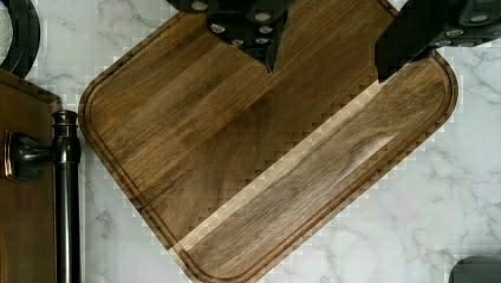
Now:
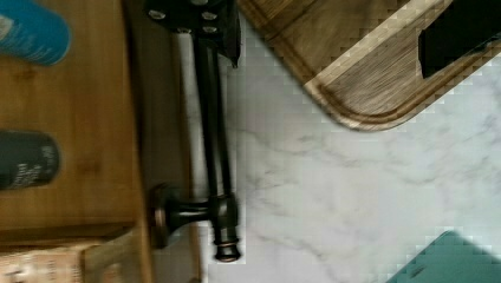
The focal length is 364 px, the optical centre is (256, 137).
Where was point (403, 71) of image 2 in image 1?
[249, 239]
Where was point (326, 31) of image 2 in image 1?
[187, 203]
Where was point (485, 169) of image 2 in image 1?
out of view
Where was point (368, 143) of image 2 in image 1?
out of view
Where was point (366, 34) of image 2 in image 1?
[220, 207]
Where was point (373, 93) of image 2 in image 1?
[226, 258]
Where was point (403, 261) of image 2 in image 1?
out of view
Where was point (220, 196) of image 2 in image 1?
out of view
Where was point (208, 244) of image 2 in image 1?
out of view
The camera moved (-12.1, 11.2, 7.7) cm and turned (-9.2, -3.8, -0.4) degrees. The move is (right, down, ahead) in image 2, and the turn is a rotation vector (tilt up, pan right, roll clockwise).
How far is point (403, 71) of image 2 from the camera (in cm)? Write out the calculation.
Same point in image 1: (249, 239)
Lens distortion: small
Without the rotation = (249, 239) rotated by (9.2, 3.8, 0.4) degrees = (273, 178)
Shift in x = 273 - 403 = -130 px
Pixels from centre = 273 - 256 = 17 px
Depth = (focal length × move right - pixels from centre × move ahead) / shift = (364 × (-12.1) - 17 × 7.7) / (-130) = (-4404.4 - 130.9) / (-130) = -4535.3 / (-130) = 34.9 cm
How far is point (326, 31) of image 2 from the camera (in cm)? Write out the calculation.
Same point in image 1: (187, 203)
Lens distortion: small
Without the rotation = (187, 203) rotated by (9.2, 3.8, 0.4) degrees = (212, 143)
Shift in x = 212 - 326 = -114 px
Pixels from centre = 212 - 256 = -44 px
Depth = (focal length × move right - pixels from centre × move ahead) / shift = (364 × (-12.1) - (-44) × 7.7) / (-114) = (-4404.4 - (-338.8)) / (-114) = -4065.6 / (-114) = 35.7 cm
